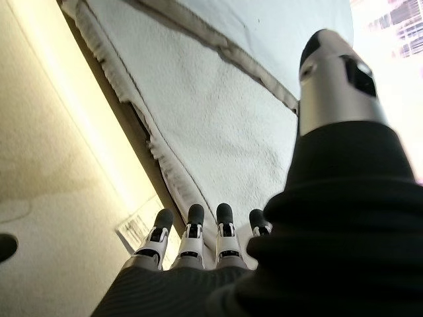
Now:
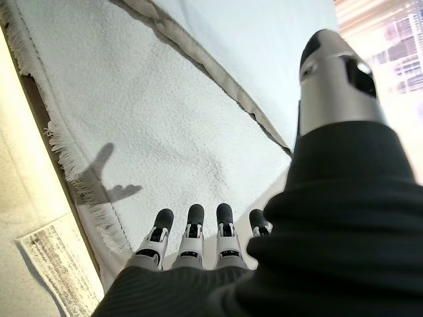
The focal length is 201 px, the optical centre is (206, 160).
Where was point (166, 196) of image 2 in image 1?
[237, 182]
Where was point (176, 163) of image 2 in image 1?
[242, 156]
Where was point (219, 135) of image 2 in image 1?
[272, 130]
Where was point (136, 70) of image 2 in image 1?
[208, 88]
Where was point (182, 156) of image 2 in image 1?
[245, 151]
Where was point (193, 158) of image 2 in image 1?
[254, 151]
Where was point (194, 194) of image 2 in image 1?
[257, 179]
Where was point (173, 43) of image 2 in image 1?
[235, 63]
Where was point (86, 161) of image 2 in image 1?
[180, 163]
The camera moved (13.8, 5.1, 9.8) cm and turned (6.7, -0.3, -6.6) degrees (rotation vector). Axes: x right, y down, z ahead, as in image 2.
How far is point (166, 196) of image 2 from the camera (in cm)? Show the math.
Same point in image 1: (237, 182)
Lens distortion: small
With the camera's turn undone = (237, 182) rotated by (-6.7, 0.3, 6.6) degrees = (235, 210)
Disparity in x = 235 - 166 = 69 px
Pixels from centre = 235 - 206 = 29 px
Depth = (focal length * move right - pixels from centre * move ahead) / disparity = (201 * 13.8 - 29 * 9.8) / 69 = (2773.8 - 284.2) / 69 = 2489.6 / 69 = 36.1 cm
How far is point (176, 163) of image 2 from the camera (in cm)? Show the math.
Same point in image 1: (242, 156)
Lens distortion: small
With the camera's turn undone = (242, 156) rotated by (-6.7, 0.3, 6.6) degrees = (242, 184)
Disparity in x = 242 - 176 = 66 px
Pixels from centre = 242 - 206 = 36 px
Depth = (focal length * move right - pixels from centre * move ahead) / disparity = (201 * 13.8 - 36 * 9.8) / 66 = (2773.8 - 352.8) / 66 = 2421 / 66 = 36.7 cm
